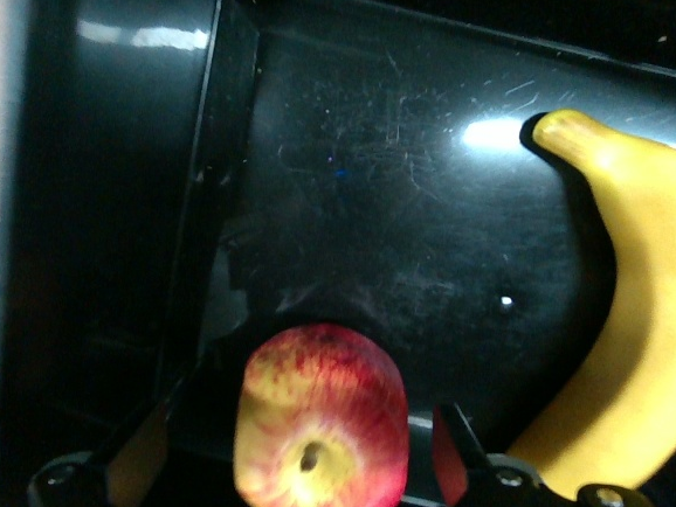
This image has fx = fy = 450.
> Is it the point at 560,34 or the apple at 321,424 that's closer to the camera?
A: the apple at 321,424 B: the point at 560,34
A
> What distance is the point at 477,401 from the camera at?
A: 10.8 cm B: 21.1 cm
B
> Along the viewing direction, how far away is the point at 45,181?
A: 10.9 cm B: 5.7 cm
A
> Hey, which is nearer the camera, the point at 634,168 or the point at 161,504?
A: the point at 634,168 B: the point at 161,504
A
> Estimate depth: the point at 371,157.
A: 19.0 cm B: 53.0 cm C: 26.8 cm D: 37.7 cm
A
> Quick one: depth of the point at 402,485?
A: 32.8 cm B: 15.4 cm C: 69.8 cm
B
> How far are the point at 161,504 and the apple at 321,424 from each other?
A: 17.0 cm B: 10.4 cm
B
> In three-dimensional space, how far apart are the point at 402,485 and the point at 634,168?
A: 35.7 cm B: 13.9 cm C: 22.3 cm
B
